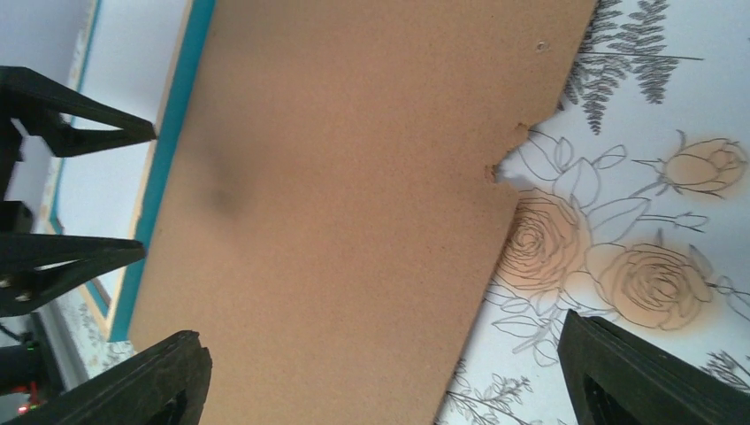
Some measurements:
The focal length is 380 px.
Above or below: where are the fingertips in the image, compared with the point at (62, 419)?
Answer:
Above.
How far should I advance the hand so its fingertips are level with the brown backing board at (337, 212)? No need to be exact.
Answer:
12 cm forward.
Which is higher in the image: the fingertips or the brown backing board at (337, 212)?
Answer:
The brown backing board at (337, 212).
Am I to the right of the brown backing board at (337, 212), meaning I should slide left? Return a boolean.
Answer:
true
